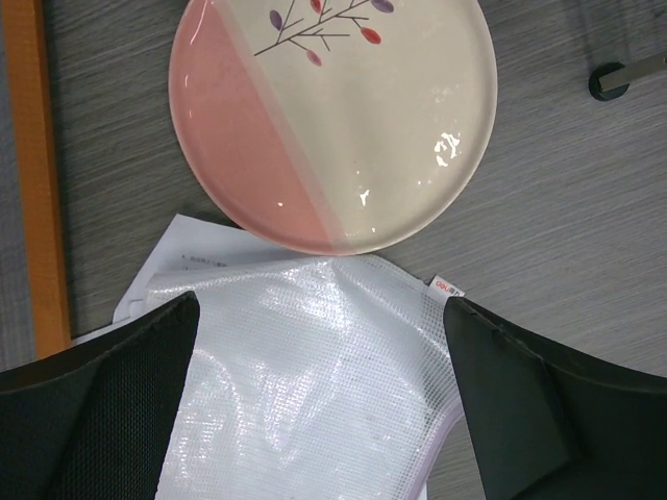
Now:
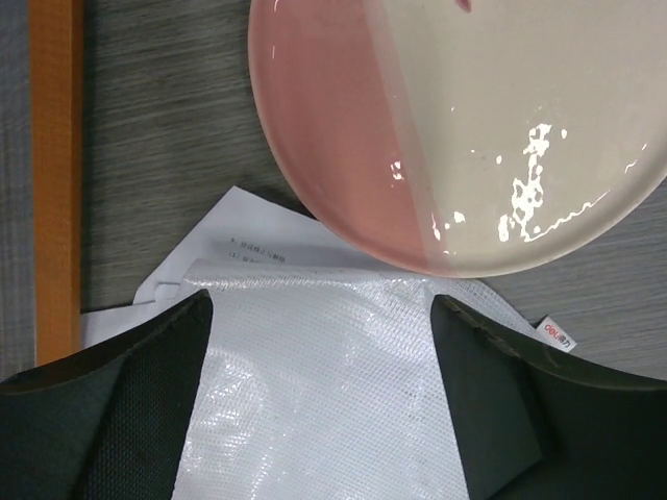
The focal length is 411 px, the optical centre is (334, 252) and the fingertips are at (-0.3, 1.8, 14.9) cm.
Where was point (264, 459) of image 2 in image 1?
[238, 442]
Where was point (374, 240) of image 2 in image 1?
[290, 236]
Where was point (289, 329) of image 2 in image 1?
[237, 319]
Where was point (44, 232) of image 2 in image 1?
[36, 273]
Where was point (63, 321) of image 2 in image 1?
[57, 344]
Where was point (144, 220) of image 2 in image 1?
[113, 254]
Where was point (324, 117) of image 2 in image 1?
[235, 153]
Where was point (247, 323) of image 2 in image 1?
[202, 319]
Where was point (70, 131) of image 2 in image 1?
[49, 193]
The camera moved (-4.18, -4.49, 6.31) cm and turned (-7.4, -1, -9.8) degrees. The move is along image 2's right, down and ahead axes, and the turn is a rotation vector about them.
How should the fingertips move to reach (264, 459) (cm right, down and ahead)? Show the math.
Same point in image 1: (238, 442)
Lens distortion: small
Corrected for the turn = (238, 442) rotated by (7.4, 1, 9.8) degrees = (225, 363)
Shift in y = 363 − 459 = -96 px
Pixels from centre = 363 − 252 = 111 px
Depth = (focal length × move down − pixels from centre × move ahead) / shift = (411 × (-4.49) − 111 × 6.31) / (-96) = (-1845.39 − 700.41) / (-96) = -2545.8 / (-96) = 26.5 cm
Right of the camera ≈ -4.6 cm
Down from the camera ≈ 13.5 cm
Offset = (right, down, depth) − fingertips = (-4.6, 13.5, 26.5) − (-0.3, 1.8, 14.9) = (-4.3, 11.7, 11.6) cm
Would the fingertips close on that exact spot? no
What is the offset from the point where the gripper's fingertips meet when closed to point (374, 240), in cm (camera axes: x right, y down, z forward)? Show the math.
Same point in image 1: (290, 236)
Lens distortion: small
Corrected for the turn = (290, 236) rotated by (7.4, 1, 9.8) degrees = (305, 176)
Shift in x = 305 − 374 = -69 px
Pixels from centre = 305 − 334 = -29 px
Depth = (focal length × move right − pixels from centre × move ahead) / shift = (411 × (-4.18) − (-29) × 6.31) / (-69) = (-1717.98 − (-182.99)) / (-69) = -1534.99 / (-69) = 22.2 cm
Right of the camera = (x − centre x) × depth / focal length = (374 − 334) × 22.2 / 411 = 2.2 cm
Down from the camera = (y − centre y) × depth / focal length = (240 − 252) × 22.2 / 411 = -0.6 cm
Offset = (right, down, depth) − fingertips = (2.2, -0.6, 22.2) − (-0.3, 1.8, 14.9) = (2.5, -2.4, 7.3) cm
Would the fingertips close on that exact spot? no
